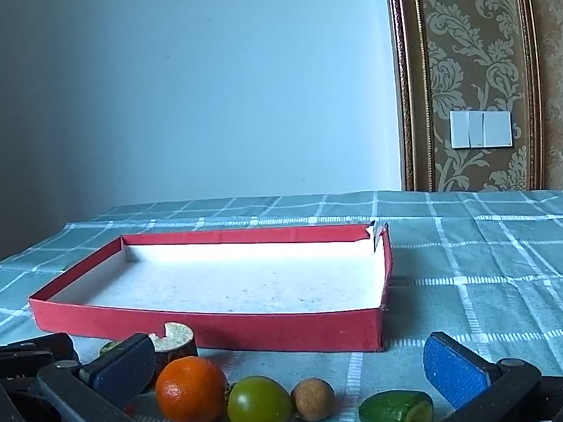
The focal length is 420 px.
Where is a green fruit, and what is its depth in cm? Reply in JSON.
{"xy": [258, 408], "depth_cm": 20.8}
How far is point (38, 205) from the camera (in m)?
0.996
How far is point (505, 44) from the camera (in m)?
0.870
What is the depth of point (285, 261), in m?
0.463
